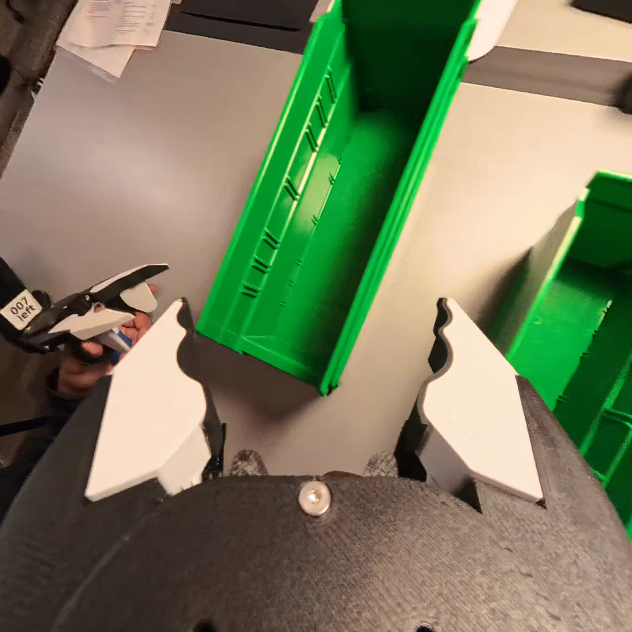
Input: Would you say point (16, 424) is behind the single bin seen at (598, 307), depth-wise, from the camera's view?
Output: Yes
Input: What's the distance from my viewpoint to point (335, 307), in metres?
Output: I'd estimate 0.271 metres.
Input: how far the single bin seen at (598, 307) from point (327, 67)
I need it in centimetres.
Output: Around 32.5 centimetres, point to point.
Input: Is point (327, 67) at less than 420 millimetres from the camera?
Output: Yes
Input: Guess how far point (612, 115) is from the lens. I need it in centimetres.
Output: 26.6 centimetres.
